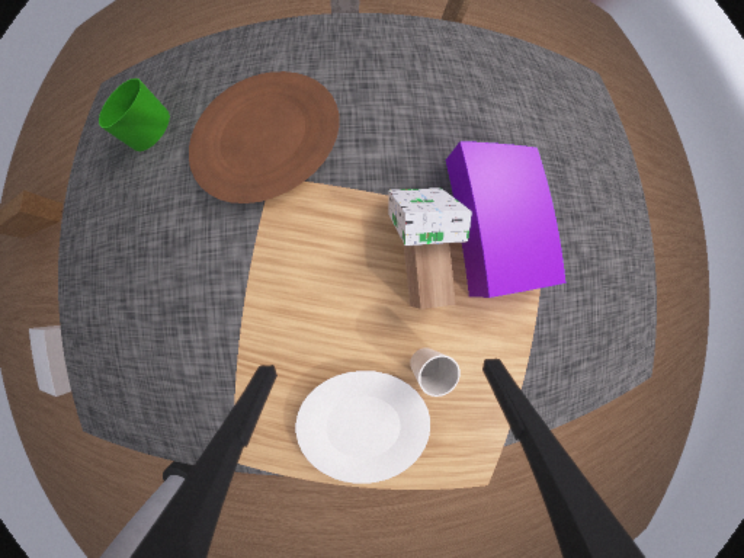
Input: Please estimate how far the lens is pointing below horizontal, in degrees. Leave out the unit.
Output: 85
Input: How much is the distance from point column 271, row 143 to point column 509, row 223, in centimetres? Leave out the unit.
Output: 34
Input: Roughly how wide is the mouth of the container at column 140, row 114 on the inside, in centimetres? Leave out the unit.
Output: 9
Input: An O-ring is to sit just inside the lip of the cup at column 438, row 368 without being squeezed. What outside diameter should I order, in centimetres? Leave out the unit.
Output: 4
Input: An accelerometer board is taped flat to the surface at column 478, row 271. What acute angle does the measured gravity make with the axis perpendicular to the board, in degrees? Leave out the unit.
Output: 89
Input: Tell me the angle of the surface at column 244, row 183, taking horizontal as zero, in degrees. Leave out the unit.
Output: 15
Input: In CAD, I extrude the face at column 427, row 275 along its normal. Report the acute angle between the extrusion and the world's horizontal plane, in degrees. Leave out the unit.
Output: 90
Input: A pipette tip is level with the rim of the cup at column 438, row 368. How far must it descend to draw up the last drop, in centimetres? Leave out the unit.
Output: 6
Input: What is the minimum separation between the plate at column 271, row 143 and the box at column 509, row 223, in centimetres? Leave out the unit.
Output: 16
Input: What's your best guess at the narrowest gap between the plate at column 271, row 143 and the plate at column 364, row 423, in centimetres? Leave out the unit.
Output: 24
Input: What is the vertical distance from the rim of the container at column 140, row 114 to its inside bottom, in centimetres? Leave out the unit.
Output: 9
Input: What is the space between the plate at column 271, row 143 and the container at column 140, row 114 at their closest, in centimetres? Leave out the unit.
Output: 8
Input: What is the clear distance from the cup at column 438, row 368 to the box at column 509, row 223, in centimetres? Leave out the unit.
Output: 8
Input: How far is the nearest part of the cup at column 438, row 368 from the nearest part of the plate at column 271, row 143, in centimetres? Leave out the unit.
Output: 26
